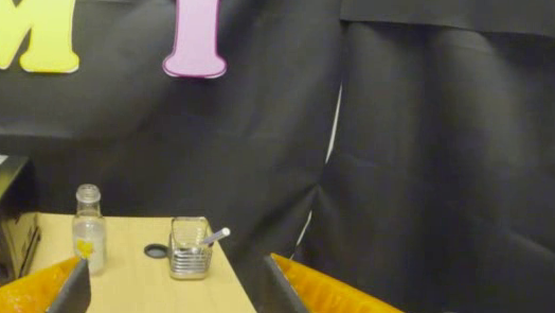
What depth would a depth sensor at the camera report for the surface at x=434, y=104 in centimeters? Round it. Don't use digits.
Seventy centimetres
Determine the distance from the surface at x=185, y=294 to the surface at x=77, y=163. Answer in centimeters. Round it. Don't use digits.
Forty-four centimetres
So how far is the surface at x=242, y=140 from the surface at x=426, y=155 in centimeters? Round it. Don't use digits.
Forty-six centimetres
What's the depth to the surface at x=188, y=183 in centimeters? Round it. Don't use digits.
Eighty-three centimetres
Estimate depth: the surface at x=242, y=140. Answer in centimeters. Round it. Don't use digits.
Eighty-seven centimetres
What is the depth value of the surface at x=185, y=294 in centimeters? Round it. Don't use digits.
Fifty-one centimetres
Compute the depth of the surface at x=77, y=163 in camera coordinates. Answer in centimeters. Round it. Don't use digits.
Sixty-nine centimetres
How far away does the surface at x=287, y=235 sit from the point where this was shot in centimeters? Round it. Don't use digits.
One hundred three centimetres
